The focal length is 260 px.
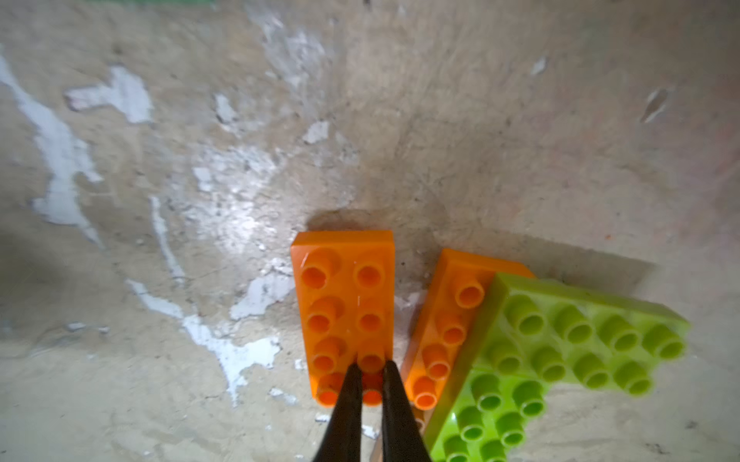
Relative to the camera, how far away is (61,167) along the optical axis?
82mm

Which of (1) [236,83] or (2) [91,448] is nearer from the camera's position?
(1) [236,83]

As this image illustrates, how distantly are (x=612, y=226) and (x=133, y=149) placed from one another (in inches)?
6.28

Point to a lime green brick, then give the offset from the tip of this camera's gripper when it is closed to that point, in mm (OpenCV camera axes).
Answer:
(560,352), offset (63, -13, -10)

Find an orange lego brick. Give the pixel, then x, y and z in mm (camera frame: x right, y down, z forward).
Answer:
(344, 303), at (-8, 23, 86)

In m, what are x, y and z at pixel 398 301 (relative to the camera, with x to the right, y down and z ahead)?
(0.012, 0.026, 0.102)

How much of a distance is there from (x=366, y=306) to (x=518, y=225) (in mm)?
59

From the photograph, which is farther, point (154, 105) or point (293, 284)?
point (293, 284)

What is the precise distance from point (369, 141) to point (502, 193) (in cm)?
4.6

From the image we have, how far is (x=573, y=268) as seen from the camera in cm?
9.7

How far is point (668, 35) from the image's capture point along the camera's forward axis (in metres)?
0.07

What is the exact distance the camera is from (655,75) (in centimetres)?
7.4

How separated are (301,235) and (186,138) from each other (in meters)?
0.04

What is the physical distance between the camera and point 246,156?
81mm

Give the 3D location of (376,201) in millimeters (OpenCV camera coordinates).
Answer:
(3, -9, 87)

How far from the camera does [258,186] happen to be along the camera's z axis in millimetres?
85

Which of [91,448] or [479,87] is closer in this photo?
[479,87]

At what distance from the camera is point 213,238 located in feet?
0.30

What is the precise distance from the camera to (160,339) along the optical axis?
109 millimetres
